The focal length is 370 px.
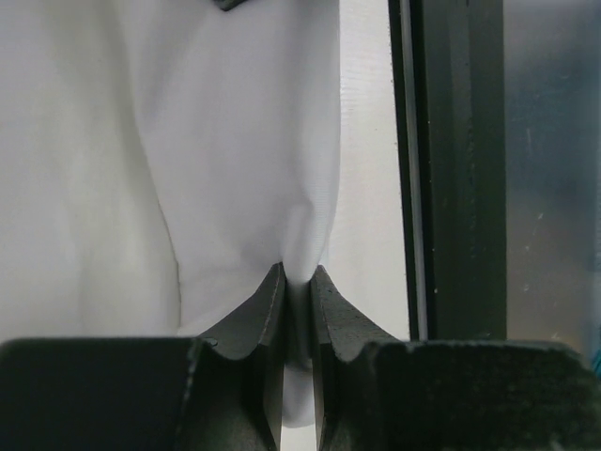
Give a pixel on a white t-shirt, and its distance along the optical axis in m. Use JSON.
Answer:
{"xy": [235, 141], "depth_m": 0.150}

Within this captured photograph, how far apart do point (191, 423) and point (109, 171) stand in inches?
5.64

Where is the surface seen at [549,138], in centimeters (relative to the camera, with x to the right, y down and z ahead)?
(30.5, -12.1, 44.9)

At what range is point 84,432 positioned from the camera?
0.095 feet

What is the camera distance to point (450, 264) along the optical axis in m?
0.33

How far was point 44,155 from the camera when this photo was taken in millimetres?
137

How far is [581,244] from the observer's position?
552 mm

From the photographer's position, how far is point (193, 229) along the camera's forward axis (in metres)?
0.16

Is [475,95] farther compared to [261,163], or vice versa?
[475,95]

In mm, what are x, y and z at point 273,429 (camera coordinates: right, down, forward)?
(-7, 46, 87)

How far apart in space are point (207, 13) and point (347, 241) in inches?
6.14

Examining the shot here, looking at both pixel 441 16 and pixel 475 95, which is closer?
pixel 441 16

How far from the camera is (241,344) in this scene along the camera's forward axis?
0.243 ft

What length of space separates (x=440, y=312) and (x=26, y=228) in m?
0.30

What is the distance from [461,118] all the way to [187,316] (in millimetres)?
281

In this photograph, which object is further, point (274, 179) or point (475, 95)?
point (475, 95)

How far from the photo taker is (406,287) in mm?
291

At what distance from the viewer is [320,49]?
0.434ft

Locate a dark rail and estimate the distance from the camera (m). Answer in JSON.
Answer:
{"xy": [455, 169], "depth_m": 0.322}
